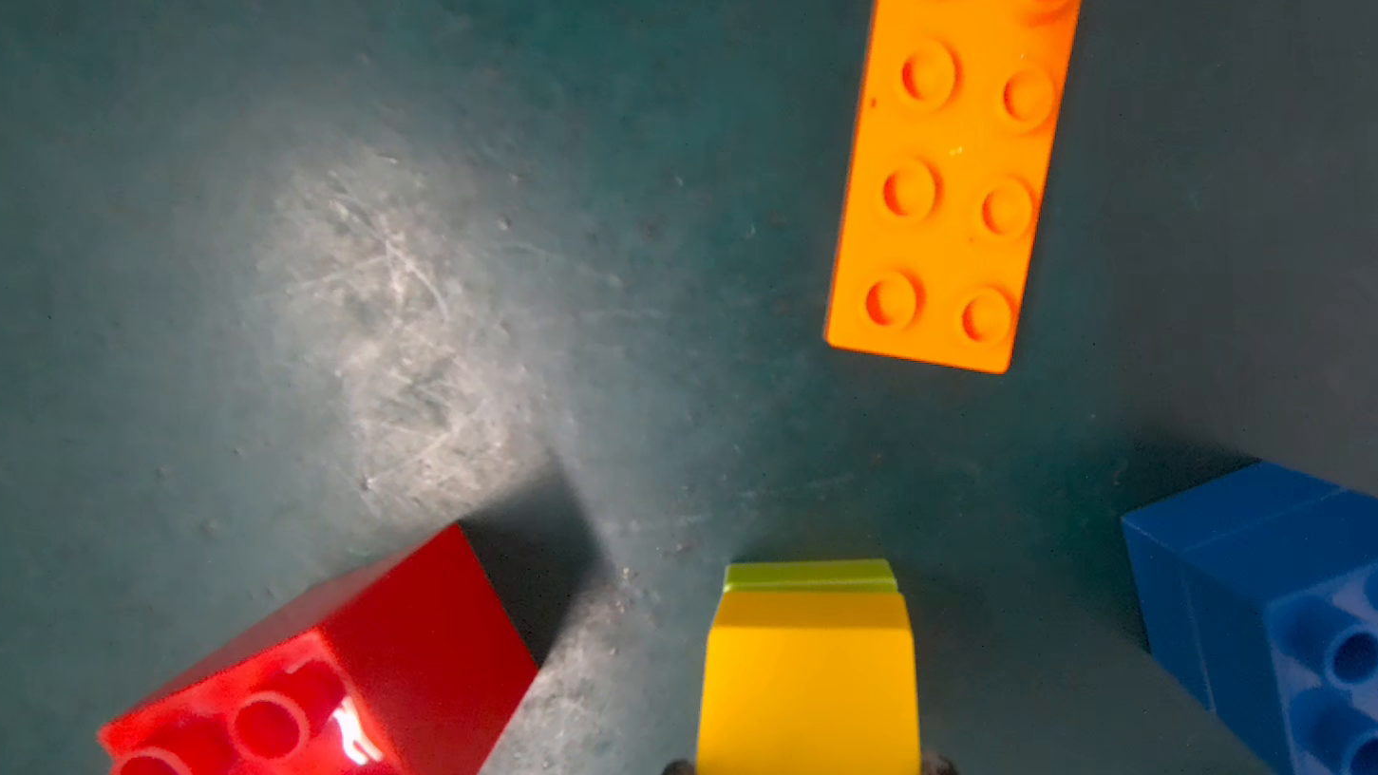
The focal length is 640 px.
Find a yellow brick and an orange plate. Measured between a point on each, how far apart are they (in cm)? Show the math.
Yellow brick: pixel (811, 750), depth ~ 9.3 cm
Orange plate: pixel (976, 7), depth ~ 9.7 cm
Offset across the image ~ 10.7 cm
Depth offset = 9.7 - 9.3 = 0.4 cm
Straight-line distance = sqrt(offset across the image**2 + depth offset**2) = sqrt(10.7**2 + 0.4**2) = 10.7 cm
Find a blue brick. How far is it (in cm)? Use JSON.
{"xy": [1318, 604], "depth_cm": 8.9}
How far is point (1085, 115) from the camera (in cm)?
11.6
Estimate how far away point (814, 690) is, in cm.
9.5
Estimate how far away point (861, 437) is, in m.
0.12
